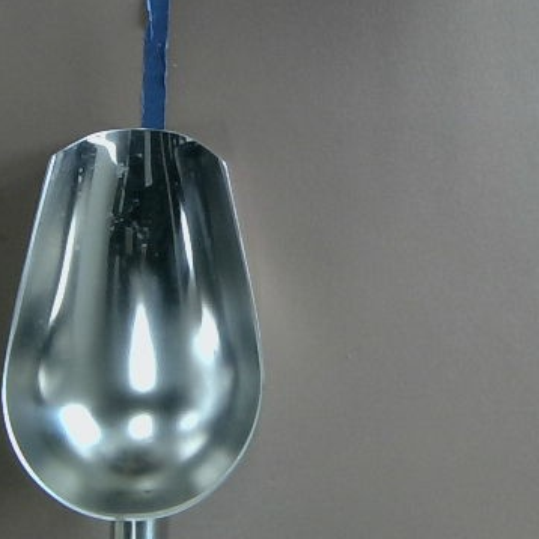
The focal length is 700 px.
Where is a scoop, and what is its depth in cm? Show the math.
Pixel: (134, 330)
Edge pixels: (11, 325), (256, 325)
Span in pixels = 256 − 11 = 245 px
True span ≈ 9.7 cm
Depth = focal length × true span ÷ span in pixels = 700 × 9.7 ÷ 245 = 27.7 cm
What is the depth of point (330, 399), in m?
0.310
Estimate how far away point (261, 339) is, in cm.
30.7
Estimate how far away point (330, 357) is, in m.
0.309
